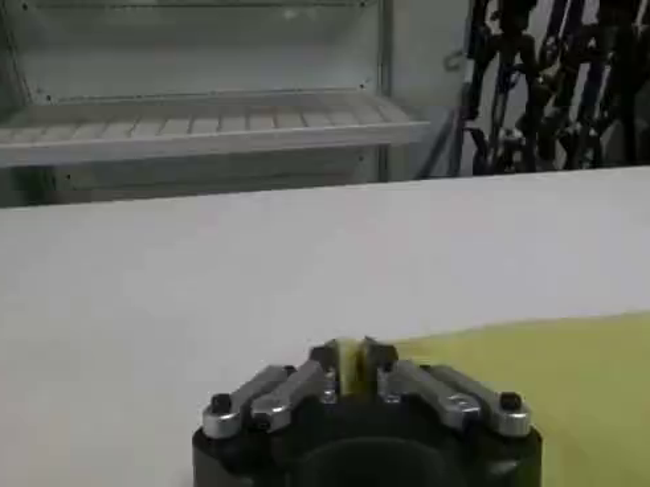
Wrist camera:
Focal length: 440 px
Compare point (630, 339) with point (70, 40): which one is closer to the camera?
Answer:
point (630, 339)
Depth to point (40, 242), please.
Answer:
13.6 inches
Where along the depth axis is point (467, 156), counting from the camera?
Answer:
44.9 inches
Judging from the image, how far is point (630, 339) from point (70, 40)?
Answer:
48.5 inches
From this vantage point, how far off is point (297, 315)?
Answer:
10.4 inches
